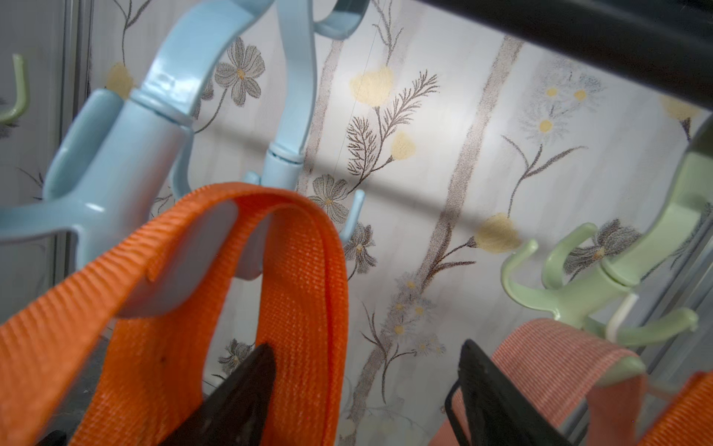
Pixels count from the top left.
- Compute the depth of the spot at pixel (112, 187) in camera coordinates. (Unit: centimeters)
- Somewhere near 7.9cm.
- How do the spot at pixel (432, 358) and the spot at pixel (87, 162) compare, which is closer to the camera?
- The spot at pixel (87, 162) is nearer.
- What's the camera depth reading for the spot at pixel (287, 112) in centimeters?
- Approximately 11.0cm.
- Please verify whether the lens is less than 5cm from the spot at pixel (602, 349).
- no
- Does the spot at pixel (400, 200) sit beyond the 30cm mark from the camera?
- yes
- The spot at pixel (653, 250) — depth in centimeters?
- It's about 10.9cm away.
